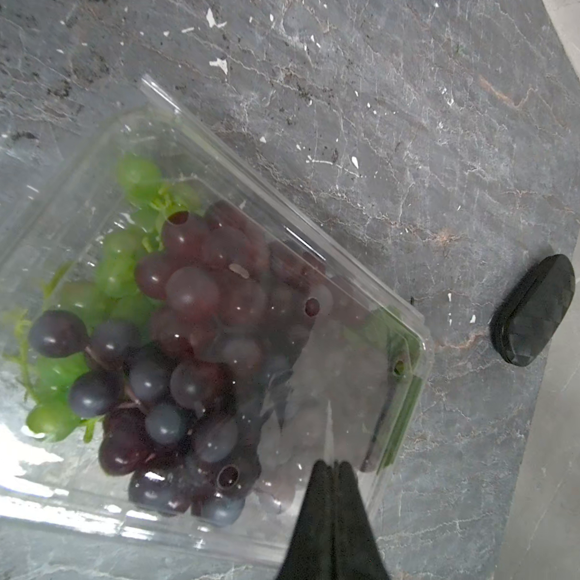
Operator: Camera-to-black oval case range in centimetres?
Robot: Close to 37.1 centimetres.
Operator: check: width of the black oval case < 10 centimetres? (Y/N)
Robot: Y
